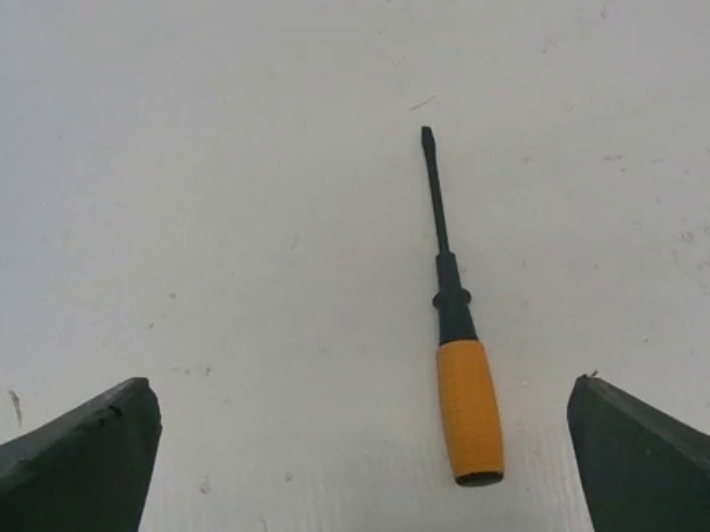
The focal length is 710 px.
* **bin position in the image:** no bin in this image
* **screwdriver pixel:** 468,409
